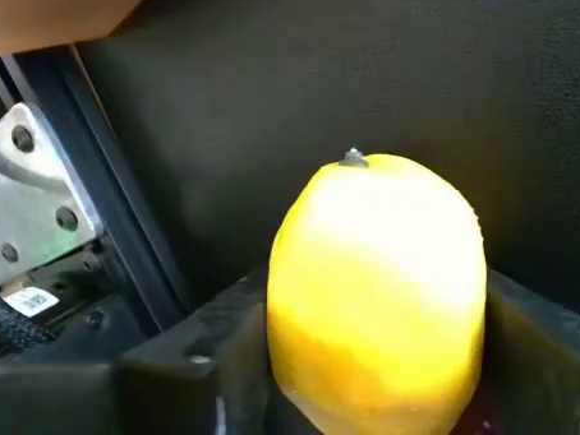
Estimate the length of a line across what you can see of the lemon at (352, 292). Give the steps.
Actual size ≈ 4.4 cm
Edges: (267, 288), (486, 299)
Size in pixels = √((486 − 267)² + (299 − 288)²) = 219 px
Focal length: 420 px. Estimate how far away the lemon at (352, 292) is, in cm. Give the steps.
Distance = focal length × actual size / size in pixels = 420 × 4.4 / 219 = 8.4 cm
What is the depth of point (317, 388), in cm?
8.3
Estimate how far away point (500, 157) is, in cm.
9.8
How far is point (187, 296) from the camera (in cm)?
15.7
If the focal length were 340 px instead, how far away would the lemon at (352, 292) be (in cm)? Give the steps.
Distance = focal length × actual size / size in pixels = 340 × 4.4 / 219 = 6.8 cm
